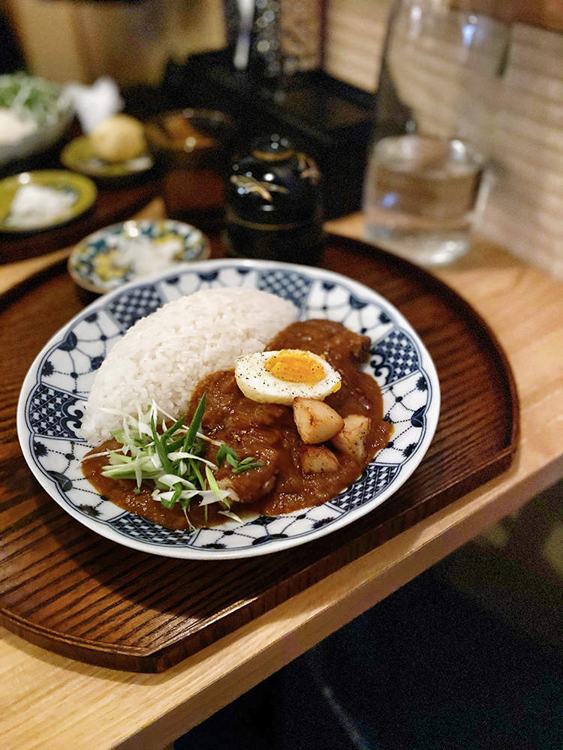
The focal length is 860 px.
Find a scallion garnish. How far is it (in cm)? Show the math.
Position in the image: (172, 458)
Opposite edges: (112, 434), (260, 466)
Apparent span = sqrt((260 - 112)^2 + (466 - 434)^2) = 151 px
Actual span: about 7.9 cm
Distance = focal length * actual span / apparent span = 860 * 7.9 / 151 = 45.0 cm
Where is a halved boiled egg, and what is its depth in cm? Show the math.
Position in the image: (285, 376)
Opposite edges: (235, 375), (340, 377)
Apparent span = sqrt((340 - 235)^2 + (377 - 375)^2) = 105 px
Actual span: about 5.8 cm
Distance = focal length * actual span / apparent span = 860 * 5.8 / 105 = 47.5 cm
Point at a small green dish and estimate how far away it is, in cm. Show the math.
Position in the image: (134, 252)
Opposite edges: (68, 268), (203, 235)
Apparent span = sqrt((203 - 68)^2 + (268 - 235)^2) = 139 px
Actual span: about 10.1 cm
Distance = focal length * actual span / apparent span = 860 * 10.1 / 139 = 62.5 cm
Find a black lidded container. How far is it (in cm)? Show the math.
Position in the image: (275, 205)
Opposite edges: (267, 136), (281, 260)
Apparent span = sqrt((281 - 267)^2 + (260 - 136)^2) = 125 px
Actual span: about 8.3 cm
Distance = focal length * actual span / apparent span = 860 * 8.3 / 125 = 57.1 cm
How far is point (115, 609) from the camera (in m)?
0.41
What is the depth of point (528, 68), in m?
0.60
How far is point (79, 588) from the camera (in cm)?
41.6
